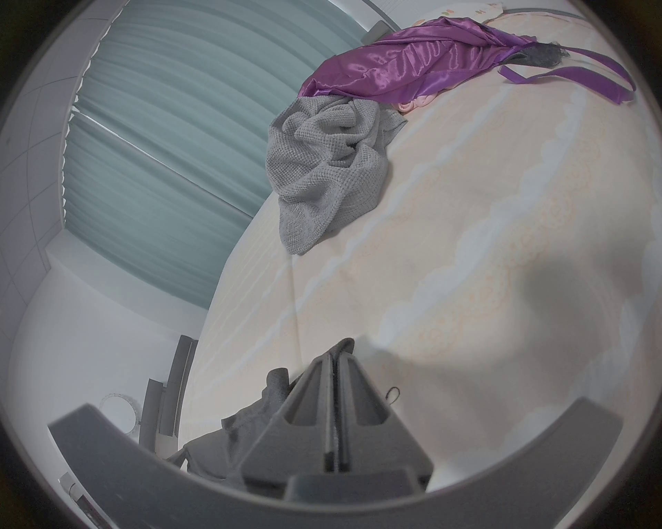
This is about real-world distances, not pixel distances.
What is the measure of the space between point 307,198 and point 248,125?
1325mm

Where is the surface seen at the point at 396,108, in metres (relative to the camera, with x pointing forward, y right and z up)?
(0.190, 0.092, 0.216)

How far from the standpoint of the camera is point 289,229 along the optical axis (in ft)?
0.722

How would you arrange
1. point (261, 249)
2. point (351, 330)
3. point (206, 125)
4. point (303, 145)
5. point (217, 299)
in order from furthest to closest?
point (206, 125), point (217, 299), point (261, 249), point (303, 145), point (351, 330)

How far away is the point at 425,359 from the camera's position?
6.9cm

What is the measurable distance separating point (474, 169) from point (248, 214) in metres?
1.594

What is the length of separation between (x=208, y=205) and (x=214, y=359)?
141.6cm

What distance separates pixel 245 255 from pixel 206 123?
3.813 feet

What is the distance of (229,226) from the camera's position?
145.1 cm

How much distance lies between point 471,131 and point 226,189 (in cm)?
157.2

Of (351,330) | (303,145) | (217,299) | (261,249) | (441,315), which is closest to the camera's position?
(441,315)

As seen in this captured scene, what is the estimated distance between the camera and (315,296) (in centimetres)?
15.7

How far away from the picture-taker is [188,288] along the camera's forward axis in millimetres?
1834

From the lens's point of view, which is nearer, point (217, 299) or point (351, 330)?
point (351, 330)

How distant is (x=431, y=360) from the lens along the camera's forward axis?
6.7 cm

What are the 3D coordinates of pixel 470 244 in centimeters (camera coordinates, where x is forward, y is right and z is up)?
(7.4, 7.0, 1.0)

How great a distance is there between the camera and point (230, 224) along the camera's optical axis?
1.445 metres

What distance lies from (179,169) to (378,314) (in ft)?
5.684

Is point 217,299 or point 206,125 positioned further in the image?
point 206,125

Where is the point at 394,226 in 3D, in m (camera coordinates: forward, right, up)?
(0.121, 0.045, 0.027)

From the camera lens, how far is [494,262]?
62 mm

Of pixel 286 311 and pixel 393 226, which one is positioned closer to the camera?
pixel 393 226

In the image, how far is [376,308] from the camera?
0.338ft
